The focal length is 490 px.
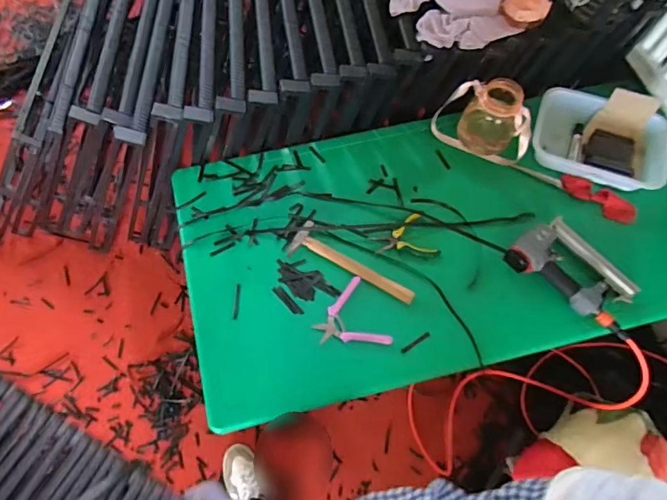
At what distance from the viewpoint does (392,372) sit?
37.21 inches

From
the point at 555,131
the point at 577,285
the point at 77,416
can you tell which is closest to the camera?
the point at 577,285

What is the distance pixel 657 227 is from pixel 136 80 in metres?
1.155

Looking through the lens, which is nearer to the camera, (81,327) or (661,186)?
(661,186)

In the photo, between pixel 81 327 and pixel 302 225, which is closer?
pixel 302 225

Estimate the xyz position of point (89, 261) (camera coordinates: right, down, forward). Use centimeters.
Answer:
(-74.4, 3.6, 146.1)

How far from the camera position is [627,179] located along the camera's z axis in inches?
42.23

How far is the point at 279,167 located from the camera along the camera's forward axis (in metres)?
1.106

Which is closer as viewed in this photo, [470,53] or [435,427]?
[470,53]

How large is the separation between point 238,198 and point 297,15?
41.8cm

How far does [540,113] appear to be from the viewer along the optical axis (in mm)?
1099

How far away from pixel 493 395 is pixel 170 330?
93.6 cm

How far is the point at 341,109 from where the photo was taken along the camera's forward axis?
107.3 cm

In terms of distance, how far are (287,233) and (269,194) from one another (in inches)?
4.22

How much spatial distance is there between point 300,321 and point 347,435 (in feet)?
1.583

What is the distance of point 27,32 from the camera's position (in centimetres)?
177.0

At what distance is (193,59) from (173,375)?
834 millimetres

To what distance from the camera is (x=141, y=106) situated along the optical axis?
997 millimetres

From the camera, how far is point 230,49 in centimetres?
103.0

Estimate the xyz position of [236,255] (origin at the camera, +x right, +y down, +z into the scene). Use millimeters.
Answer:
(-205, 10, 1017)

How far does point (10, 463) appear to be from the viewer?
0.383m

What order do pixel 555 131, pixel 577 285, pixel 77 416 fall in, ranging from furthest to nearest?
pixel 77 416 → pixel 555 131 → pixel 577 285

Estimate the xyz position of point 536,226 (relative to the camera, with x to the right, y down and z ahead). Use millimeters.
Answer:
(401, -46, 987)
